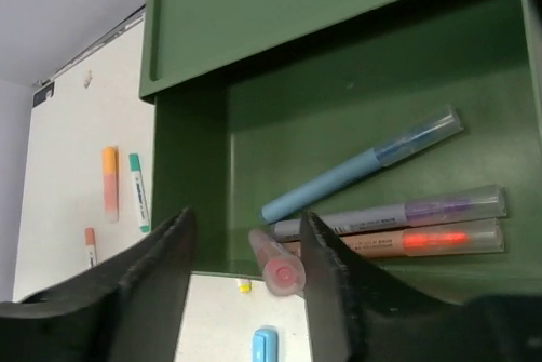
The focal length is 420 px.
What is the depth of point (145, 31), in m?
0.234
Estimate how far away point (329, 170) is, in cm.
21.7
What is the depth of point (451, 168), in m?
0.184
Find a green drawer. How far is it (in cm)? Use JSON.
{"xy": [249, 130], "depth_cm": 26.7}
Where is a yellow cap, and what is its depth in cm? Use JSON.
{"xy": [110, 151], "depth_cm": 65.8}
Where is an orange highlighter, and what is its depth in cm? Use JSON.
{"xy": [110, 176], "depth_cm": 64.9}
